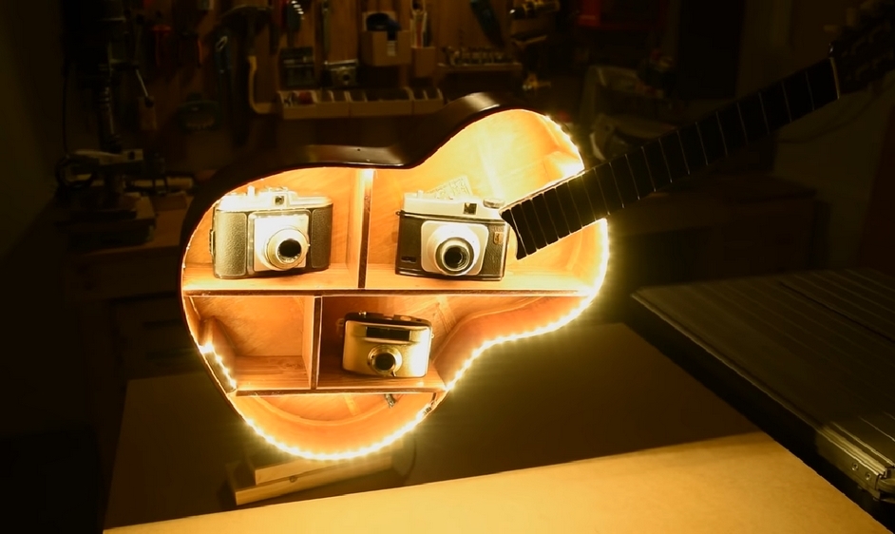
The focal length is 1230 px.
[request] Determine whether the silver and black camera near 270,234 is positioned farther from the camera than point 134,448. Return a boolean.
[reply] False
[request] Now find how far the silver and black camera near 270,234 is from the acoustic guitar body near 363,276. Use feet.
[reply] 0.4 ft.
[request] Distance of the acoustic guitar body from the lens (feet)?
[reply] 4.3 ft.
[request] Range to the camera top plate near 271,200 (feet)?
[reply] 4.2 ft.
[request] What's the spatial distance between the camera top plate near 271,200 and point 585,288 (feet)?
[reply] 1.2 ft.
